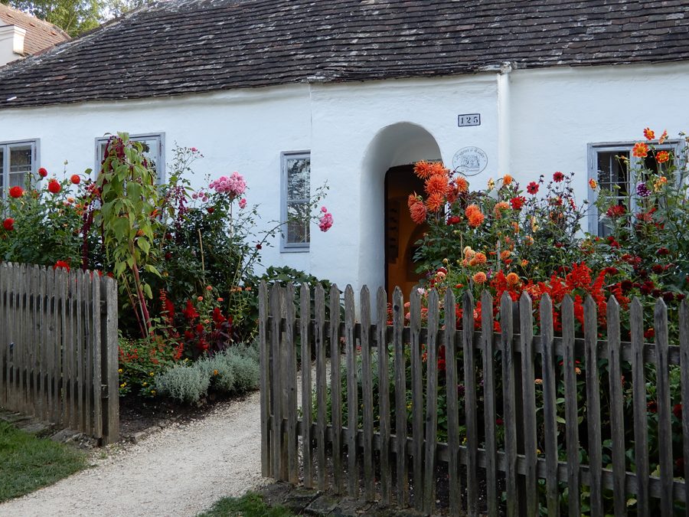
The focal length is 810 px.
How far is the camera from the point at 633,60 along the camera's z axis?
30.7 feet

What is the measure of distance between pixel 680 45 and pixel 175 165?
646 cm

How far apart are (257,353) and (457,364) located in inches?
126

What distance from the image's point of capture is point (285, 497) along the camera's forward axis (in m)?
4.99

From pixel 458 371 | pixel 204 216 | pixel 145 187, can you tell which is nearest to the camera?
pixel 458 371

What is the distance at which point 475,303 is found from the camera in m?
5.37

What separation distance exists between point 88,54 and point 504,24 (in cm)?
720

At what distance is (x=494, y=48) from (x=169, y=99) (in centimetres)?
475

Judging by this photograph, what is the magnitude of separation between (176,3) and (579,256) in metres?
11.4

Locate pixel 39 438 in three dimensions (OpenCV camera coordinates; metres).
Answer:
(-2.38, 1.41, 6.31)

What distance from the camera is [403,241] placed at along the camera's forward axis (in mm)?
13013

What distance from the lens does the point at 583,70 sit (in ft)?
31.8

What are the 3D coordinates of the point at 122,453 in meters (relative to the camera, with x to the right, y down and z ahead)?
(-1.66, 1.46, 6.06)

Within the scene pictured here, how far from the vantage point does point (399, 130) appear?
34.7 ft

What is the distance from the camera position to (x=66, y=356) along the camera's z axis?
6.43 metres

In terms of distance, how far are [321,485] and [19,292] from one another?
135 inches

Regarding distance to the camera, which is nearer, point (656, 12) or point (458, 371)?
point (458, 371)

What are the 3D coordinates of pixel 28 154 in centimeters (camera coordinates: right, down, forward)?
(-516, -170, 1321)

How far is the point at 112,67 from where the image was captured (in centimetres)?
1310

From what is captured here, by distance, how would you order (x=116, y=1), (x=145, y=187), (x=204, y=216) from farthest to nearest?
(x=116, y=1), (x=204, y=216), (x=145, y=187)

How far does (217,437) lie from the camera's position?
6.37 metres

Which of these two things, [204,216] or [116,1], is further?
[116,1]
